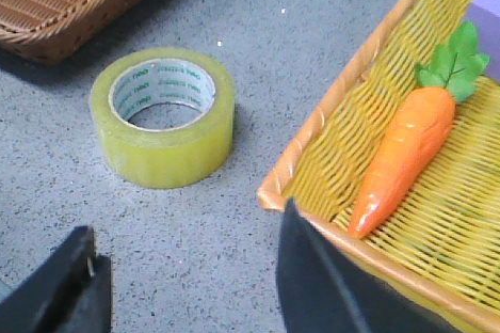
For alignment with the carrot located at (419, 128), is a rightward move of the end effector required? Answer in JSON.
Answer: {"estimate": true}
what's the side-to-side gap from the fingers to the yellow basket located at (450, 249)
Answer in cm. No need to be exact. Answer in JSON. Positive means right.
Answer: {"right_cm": 17}
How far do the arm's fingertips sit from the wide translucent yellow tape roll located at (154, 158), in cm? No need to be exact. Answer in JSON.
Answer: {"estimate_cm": 26}
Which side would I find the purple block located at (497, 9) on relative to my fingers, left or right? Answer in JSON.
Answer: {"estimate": "right"}
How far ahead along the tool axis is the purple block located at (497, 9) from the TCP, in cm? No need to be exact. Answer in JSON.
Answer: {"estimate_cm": 31}
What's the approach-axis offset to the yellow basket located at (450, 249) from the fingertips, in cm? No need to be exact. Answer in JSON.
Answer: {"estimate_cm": 19}
